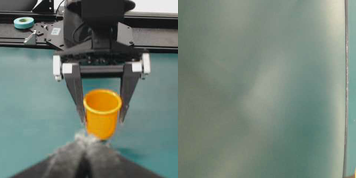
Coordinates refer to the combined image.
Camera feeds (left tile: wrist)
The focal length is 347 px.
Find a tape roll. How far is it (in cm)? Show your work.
Pixel: (23, 22)
Edges: (13, 23), (34, 23)
Apparent span = 34 − 13 = 21 px
True span ≈ 5.4 cm
Distance = focal length × true span ÷ apparent span = 347 × 5.4 ÷ 21 = 89.2 cm
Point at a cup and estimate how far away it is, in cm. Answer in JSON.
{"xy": [102, 113], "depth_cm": 47.1}
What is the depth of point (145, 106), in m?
0.640
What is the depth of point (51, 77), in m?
0.715
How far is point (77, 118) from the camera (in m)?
0.605
